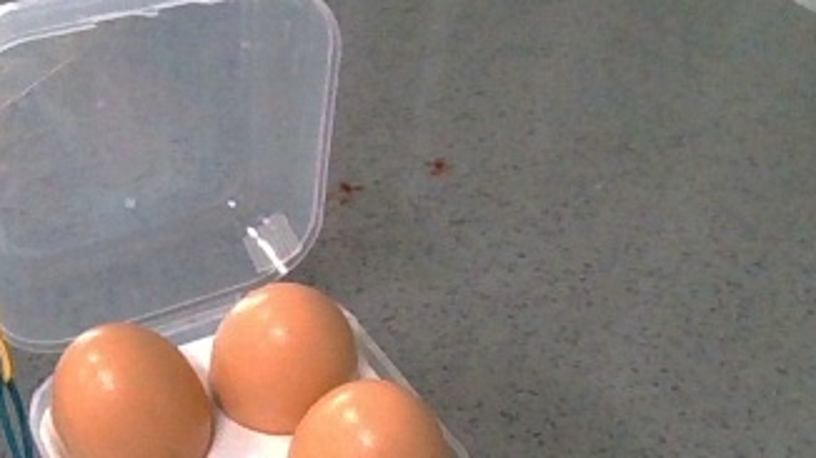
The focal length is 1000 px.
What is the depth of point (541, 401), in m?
0.336
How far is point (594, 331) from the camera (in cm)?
36.3
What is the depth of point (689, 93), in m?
0.501
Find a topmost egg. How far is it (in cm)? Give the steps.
Location: (286, 344)
Endpoints: (221, 404), (336, 304)
Size in pixels = √((336 - 221)² + (404 - 304)²) = 152 px
Actual size ≈ 4.3 cm
Depth = focal length × actual size / size in pixels = 1000 × 4.3 / 152 = 28.3 cm
